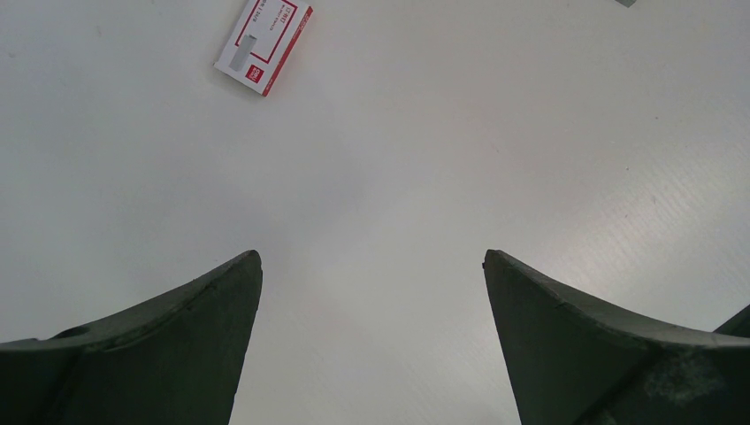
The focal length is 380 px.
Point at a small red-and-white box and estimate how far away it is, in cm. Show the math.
Location: (269, 27)
Endpoints: (237, 23), (289, 52)
Span in the image = √((289 − 237)² + (52 − 23)²) = 60 px
Real span ≈ 4.1 cm
Distance = focal length × real span ÷ span in the image = 380 × 4.1 ÷ 60 = 26.0 cm
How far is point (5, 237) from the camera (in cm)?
29.6
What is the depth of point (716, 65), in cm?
24.7
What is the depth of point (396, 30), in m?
0.263
